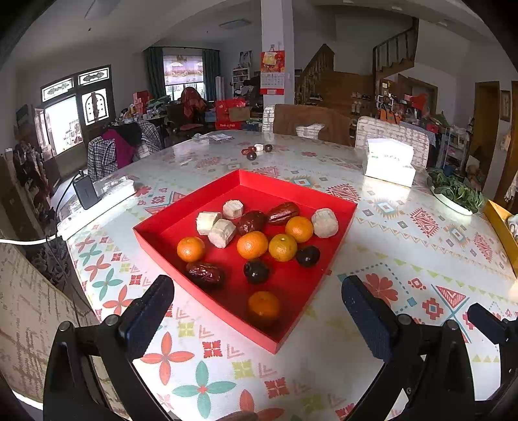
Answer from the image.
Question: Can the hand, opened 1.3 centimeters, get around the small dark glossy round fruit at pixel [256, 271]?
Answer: no

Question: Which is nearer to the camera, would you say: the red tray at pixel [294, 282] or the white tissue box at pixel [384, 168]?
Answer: the red tray

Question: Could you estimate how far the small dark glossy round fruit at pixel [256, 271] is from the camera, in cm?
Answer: 19.6 centimeters

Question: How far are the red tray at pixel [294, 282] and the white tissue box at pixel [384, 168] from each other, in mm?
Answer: 390 millimeters

